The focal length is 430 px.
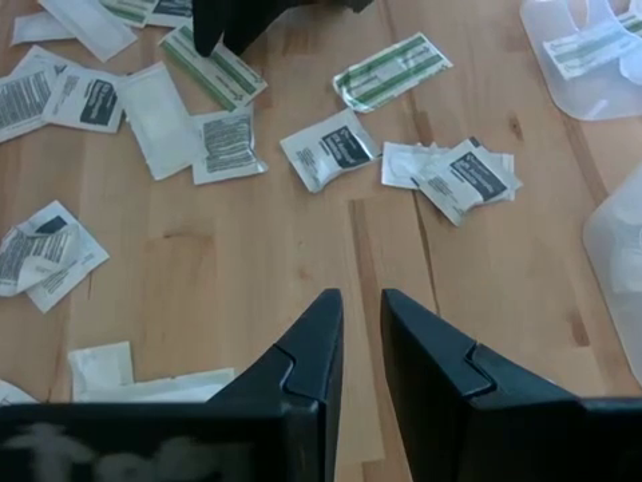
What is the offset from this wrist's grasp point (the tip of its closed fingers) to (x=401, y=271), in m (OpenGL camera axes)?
(0.038, -0.001, -0.163)

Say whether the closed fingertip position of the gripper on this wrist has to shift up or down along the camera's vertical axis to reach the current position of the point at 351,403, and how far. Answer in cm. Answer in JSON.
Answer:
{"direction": "down", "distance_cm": 7.4}

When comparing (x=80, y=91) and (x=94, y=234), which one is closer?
(x=94, y=234)

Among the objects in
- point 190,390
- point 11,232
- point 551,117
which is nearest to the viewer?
point 190,390

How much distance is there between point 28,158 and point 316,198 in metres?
0.20

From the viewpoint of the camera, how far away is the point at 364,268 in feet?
0.90

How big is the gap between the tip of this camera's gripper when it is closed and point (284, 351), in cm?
4.1

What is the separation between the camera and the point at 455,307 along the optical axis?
10.40 inches

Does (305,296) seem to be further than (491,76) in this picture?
No

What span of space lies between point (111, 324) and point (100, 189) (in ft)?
0.31

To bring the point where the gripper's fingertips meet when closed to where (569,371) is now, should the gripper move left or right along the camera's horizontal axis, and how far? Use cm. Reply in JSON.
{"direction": "right", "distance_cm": 13.2}

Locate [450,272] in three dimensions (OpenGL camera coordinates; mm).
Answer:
(81, -20, -272)

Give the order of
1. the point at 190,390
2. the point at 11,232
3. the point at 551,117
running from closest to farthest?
the point at 190,390 → the point at 11,232 → the point at 551,117

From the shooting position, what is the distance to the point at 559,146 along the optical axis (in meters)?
0.30

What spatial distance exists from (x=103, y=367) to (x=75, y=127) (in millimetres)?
170

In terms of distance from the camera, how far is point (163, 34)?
1.116ft

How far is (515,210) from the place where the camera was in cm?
28.6

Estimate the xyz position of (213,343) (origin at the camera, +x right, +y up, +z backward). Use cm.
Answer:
(-6.3, -6.0, -25.8)

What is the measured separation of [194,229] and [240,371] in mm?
95

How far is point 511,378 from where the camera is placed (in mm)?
63

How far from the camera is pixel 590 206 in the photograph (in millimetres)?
287

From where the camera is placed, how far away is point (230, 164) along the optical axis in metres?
0.30

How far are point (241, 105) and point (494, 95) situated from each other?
0.611 feet

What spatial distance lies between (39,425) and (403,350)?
2.60 inches

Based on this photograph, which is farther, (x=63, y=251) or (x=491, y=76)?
(x=491, y=76)

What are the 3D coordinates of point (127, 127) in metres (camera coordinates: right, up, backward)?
(-0.137, 0.080, -0.310)

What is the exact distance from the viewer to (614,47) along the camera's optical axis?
31.8cm
